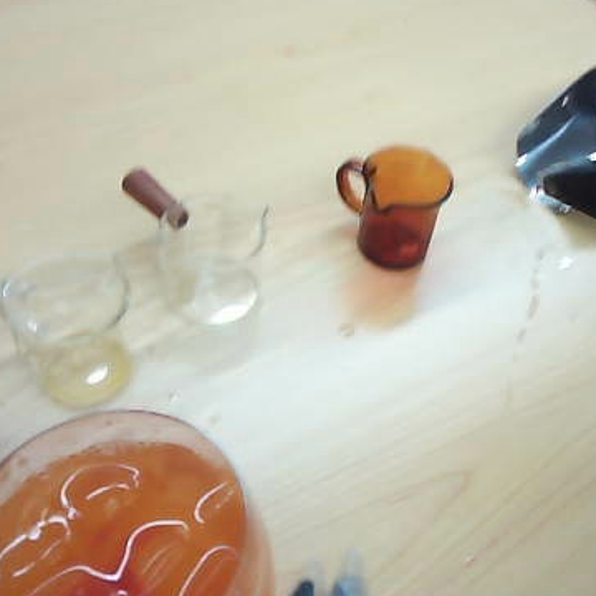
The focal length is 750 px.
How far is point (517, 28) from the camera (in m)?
0.73
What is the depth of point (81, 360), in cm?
42.4
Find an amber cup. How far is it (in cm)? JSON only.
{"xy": [408, 181], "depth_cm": 48.7}
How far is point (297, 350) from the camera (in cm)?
45.4
